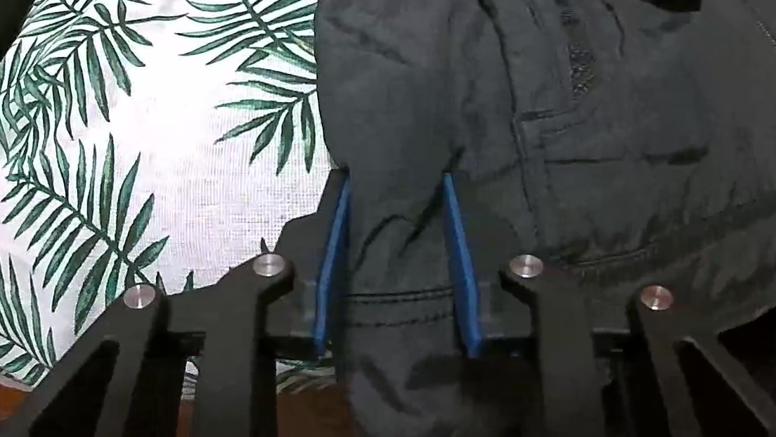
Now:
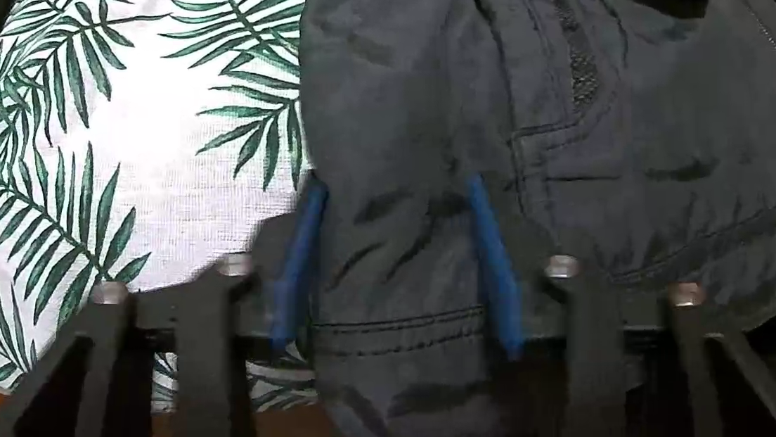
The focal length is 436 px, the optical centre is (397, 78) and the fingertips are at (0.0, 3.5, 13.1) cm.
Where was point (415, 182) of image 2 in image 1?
[424, 165]
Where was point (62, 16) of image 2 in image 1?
[81, 17]
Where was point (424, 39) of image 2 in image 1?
[431, 35]
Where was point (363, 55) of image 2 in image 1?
[374, 50]
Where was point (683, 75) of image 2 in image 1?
[679, 66]
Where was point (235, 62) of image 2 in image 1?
[251, 60]
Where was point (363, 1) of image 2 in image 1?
out of view
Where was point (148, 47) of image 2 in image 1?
[166, 45]
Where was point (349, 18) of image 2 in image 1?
[360, 16]
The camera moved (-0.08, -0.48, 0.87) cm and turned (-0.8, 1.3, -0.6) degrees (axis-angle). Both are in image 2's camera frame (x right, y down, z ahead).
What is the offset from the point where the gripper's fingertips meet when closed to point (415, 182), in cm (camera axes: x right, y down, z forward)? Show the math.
Match in image 1: (424, 165)
Lens distortion: small
Without the rotation = (424, 165) rotated by (0.8, -1.3, 0.6) degrees = (413, 159)
Shift in y = 159 - 182 = -23 px
Pixels from centre = 159 - 78 = 81 px
Depth = (focal length * move down - pixels from centre * move ahead) / shift = (436 * (-0.48) - 81 * 0.87) / (-23) = (-209.28 - 70.47) / (-23) = -279.75 / (-23) = 12.2 cm
Right of the camera = (x - centre x) * depth / focal length = (415 - 397) * 12.2 / 436 = 0.5 cm
Down from the camera = (y - centre y) * depth / focal length = (182 - 78) * 12.2 / 436 = 2.9 cm
From the fingertips = (right, down, depth) - fingertips = (0.5, 2.9, 12.2) - (0.0, 3.5, 13.1) = (0.5, -0.6, -0.9) cm
Would the fingertips close on that exact spot? yes
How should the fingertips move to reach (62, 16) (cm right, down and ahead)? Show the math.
Match in image 1: (81, 17)
Lens distortion: too large to triangulate
Depth by eye ≈ 16.2 cm
Right of the camera ≈ -16.1 cm
Down from the camera ≈ -3.0 cm
From the fingertips = (right, down, depth) - fingertips = (-16.1, -3.0, 16.2) - (0.0, 3.5, 13.1) = (-16.1, -6.5, 3.1) cm
Would the fingertips close on that exact spot? no
